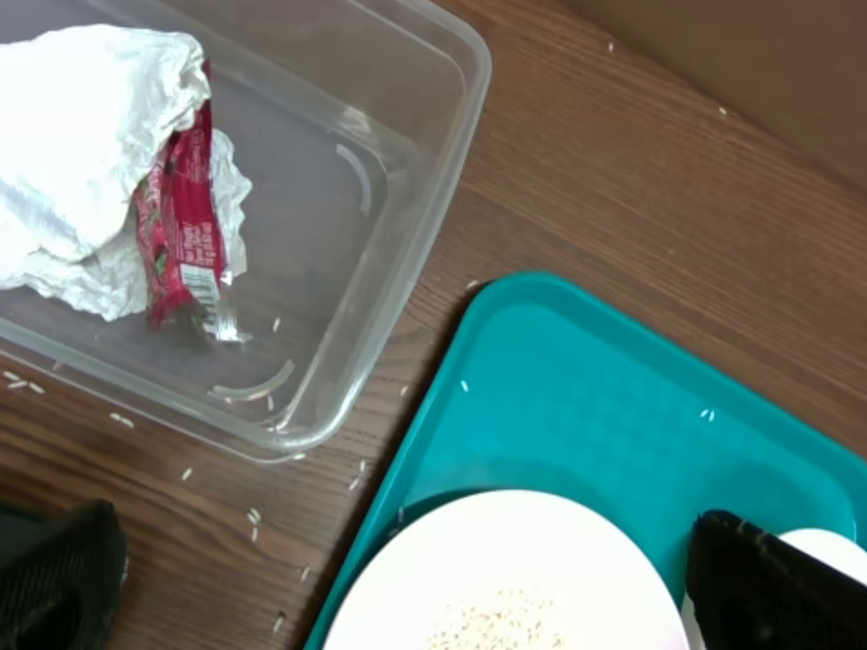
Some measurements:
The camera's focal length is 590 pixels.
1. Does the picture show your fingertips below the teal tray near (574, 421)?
yes
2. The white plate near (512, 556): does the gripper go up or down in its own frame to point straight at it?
down
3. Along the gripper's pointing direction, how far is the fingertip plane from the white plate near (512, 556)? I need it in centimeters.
13.9
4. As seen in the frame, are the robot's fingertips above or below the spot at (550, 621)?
above
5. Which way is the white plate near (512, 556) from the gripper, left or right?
right
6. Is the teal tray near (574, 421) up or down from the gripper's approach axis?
down
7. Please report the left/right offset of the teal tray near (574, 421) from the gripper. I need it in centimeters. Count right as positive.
+9.2
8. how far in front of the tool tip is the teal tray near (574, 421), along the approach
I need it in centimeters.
19.9
